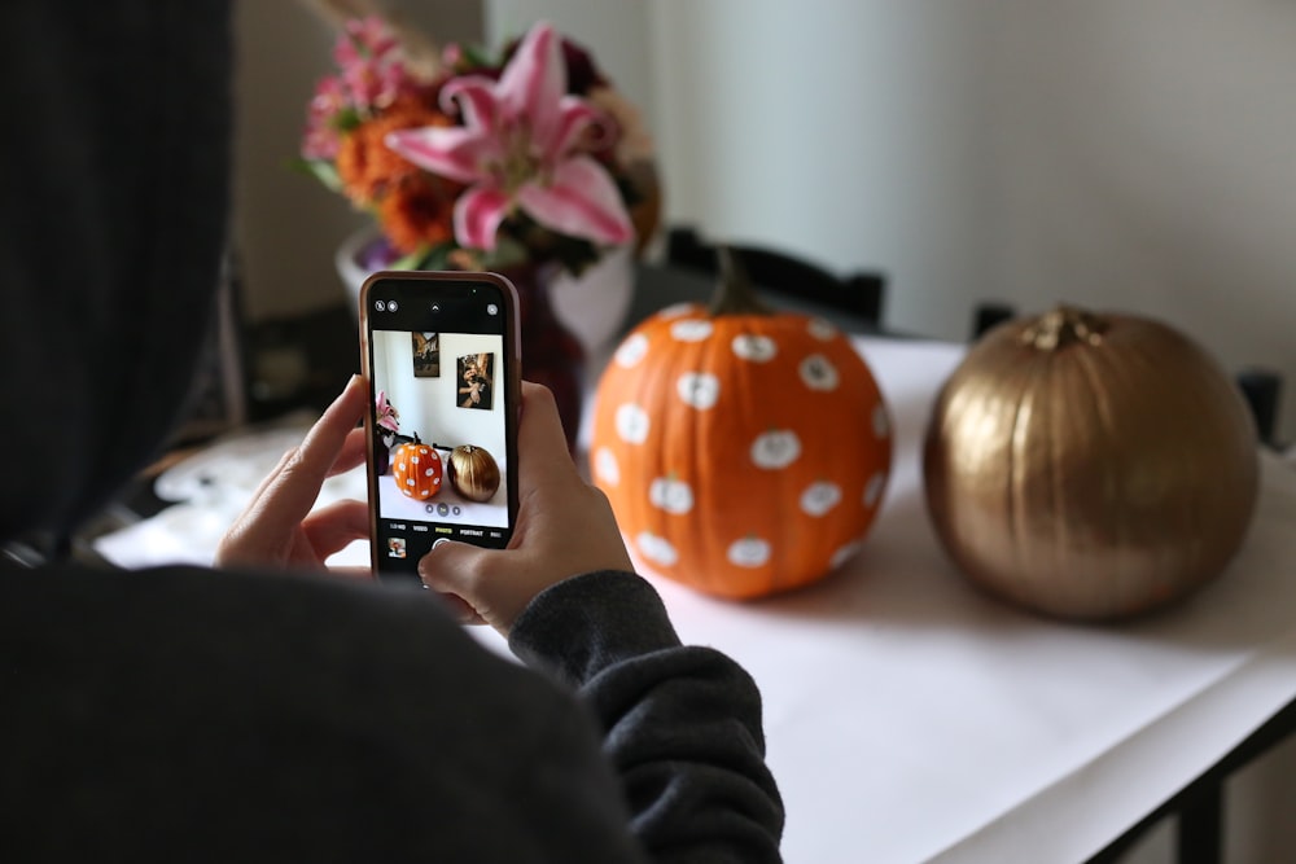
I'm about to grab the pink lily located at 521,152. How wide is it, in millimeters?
~171 millimeters

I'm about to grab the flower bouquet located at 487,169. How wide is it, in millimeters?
~274 millimeters

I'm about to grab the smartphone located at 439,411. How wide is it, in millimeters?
~74 millimeters

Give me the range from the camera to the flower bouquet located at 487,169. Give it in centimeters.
~132.5 centimeters

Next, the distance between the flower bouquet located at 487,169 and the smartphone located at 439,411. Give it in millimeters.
~434 millimeters

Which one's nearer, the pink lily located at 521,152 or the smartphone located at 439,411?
the smartphone

